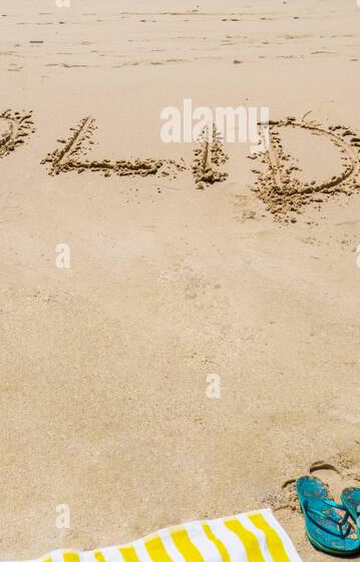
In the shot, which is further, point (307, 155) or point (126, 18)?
point (126, 18)

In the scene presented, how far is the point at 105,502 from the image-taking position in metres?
4.31

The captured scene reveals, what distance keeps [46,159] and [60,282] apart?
199cm

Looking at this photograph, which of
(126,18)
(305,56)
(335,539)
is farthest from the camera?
(126,18)

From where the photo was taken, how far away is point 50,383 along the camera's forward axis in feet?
16.8

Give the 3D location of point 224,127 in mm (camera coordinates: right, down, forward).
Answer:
(492, -1713, 7960)

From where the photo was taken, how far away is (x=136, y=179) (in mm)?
7242

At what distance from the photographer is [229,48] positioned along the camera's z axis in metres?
10.5

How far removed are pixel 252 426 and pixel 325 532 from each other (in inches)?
34.8

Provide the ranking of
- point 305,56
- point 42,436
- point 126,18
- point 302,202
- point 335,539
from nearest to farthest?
point 335,539, point 42,436, point 302,202, point 305,56, point 126,18

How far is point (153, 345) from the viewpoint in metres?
5.37

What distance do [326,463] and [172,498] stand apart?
923 millimetres

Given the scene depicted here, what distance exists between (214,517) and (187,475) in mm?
346

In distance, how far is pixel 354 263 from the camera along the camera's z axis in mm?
6143

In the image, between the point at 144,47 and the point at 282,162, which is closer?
the point at 282,162

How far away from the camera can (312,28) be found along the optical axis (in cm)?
1160

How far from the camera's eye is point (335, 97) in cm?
850

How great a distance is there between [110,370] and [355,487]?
1800 millimetres

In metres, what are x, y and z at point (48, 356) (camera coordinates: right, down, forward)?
(-0.92, 0.51, 5.33)

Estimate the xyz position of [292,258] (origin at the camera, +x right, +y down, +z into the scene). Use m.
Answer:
(0.96, -0.20, 6.20)

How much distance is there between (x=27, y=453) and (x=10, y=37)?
8.38 meters

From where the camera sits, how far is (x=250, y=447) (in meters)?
4.60

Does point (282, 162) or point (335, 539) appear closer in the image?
point (335, 539)
